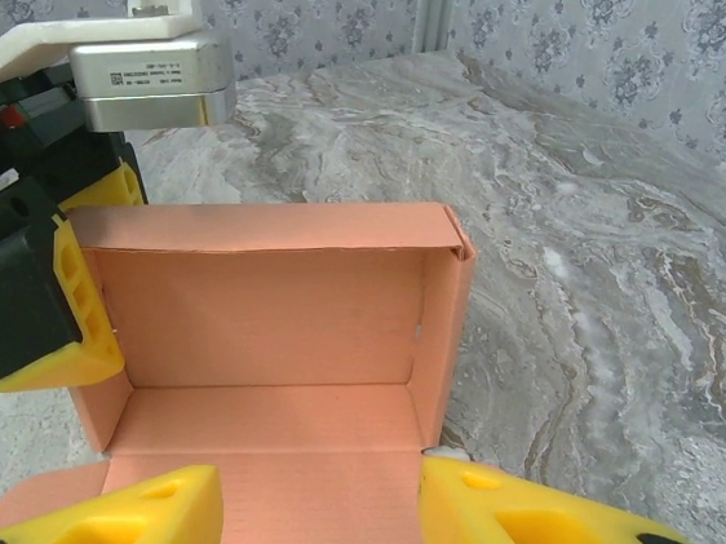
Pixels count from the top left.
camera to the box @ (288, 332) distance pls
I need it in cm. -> 22.6
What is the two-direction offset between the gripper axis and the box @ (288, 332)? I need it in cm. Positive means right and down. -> -1.2, 4.0
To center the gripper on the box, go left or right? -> left
